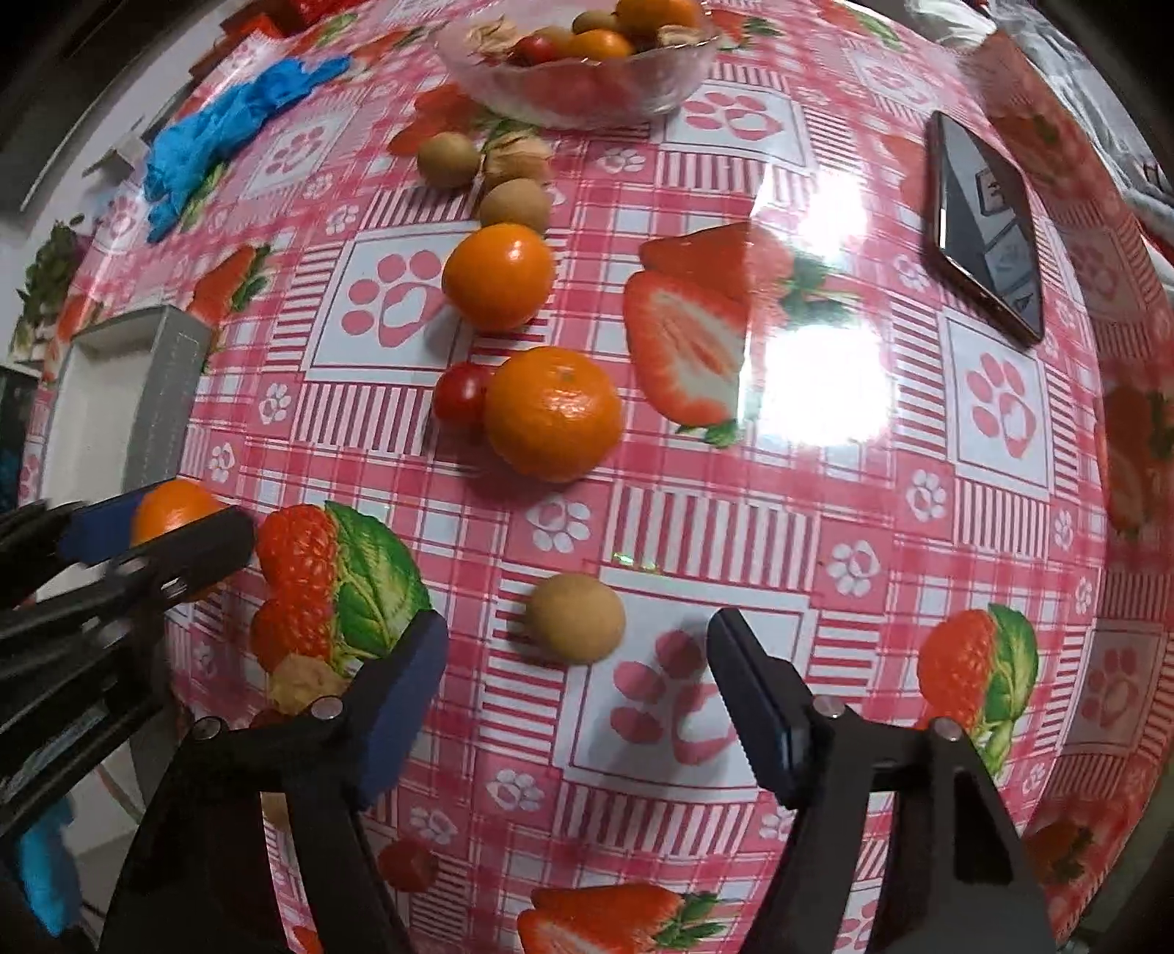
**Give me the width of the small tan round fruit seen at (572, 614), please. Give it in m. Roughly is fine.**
0.03 metres

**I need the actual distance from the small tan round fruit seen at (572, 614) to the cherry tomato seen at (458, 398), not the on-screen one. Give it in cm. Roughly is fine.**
7 centimetres

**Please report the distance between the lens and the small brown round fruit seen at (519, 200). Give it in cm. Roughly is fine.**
13 centimetres

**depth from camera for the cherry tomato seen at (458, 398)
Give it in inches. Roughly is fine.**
5 inches

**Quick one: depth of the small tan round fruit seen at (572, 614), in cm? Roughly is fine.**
12 centimetres

